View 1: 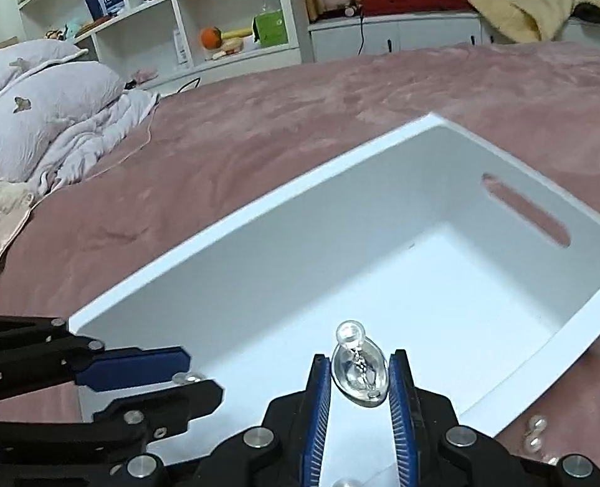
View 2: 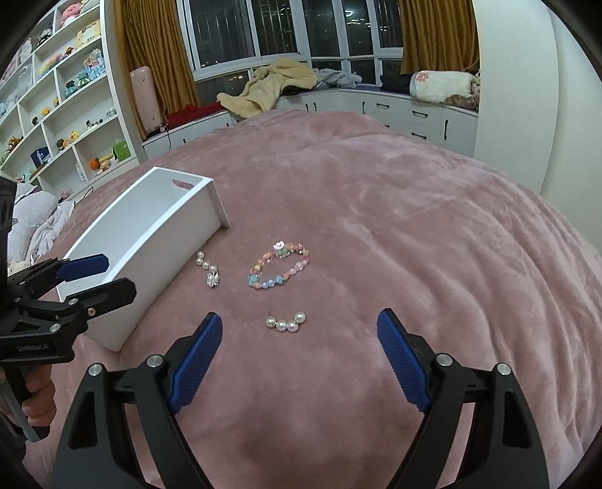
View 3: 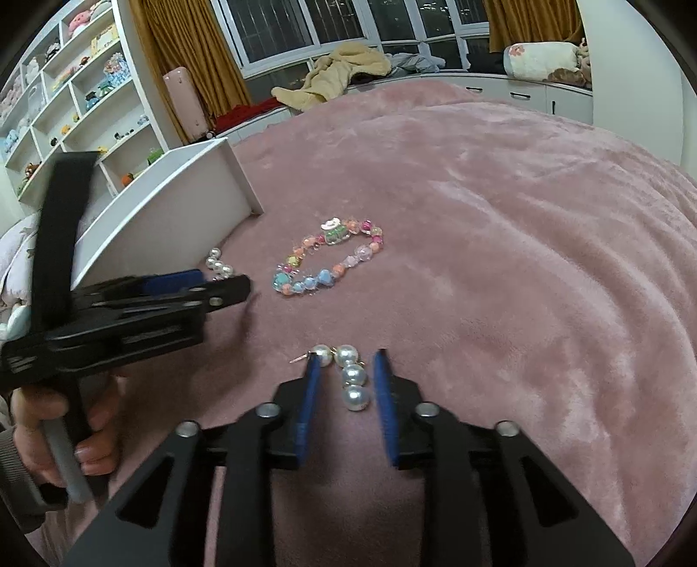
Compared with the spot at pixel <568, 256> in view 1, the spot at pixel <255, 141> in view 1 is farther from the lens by 0.333 m.
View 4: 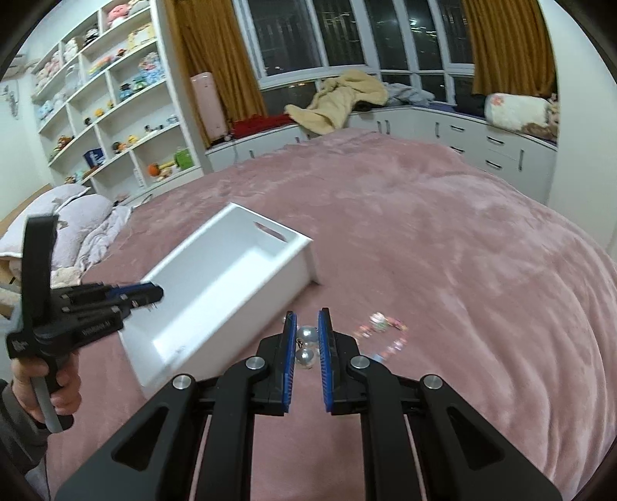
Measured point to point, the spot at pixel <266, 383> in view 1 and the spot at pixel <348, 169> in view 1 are 0.158 m apart.
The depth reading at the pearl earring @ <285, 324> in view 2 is 0.231 m.
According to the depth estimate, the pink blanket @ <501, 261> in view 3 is 0.140 m from the camera.
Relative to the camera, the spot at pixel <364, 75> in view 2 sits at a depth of 2.039 m.
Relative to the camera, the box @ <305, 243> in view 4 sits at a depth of 0.302 m.
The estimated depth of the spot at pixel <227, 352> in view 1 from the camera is 0.281 m.
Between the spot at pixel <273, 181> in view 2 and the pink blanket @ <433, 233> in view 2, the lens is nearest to the pink blanket @ <433, 233> in view 2.
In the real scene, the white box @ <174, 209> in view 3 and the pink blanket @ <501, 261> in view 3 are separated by 0.264 m, point to point.
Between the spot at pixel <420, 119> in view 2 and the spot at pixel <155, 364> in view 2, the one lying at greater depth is the spot at pixel <420, 119> in view 2.
